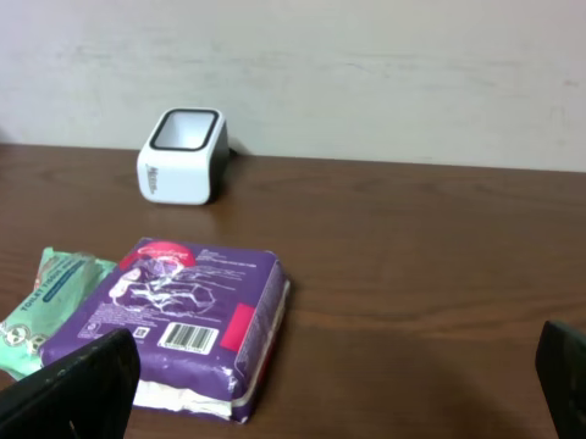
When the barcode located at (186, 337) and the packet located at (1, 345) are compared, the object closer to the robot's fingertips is the barcode.
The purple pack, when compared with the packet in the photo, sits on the right.
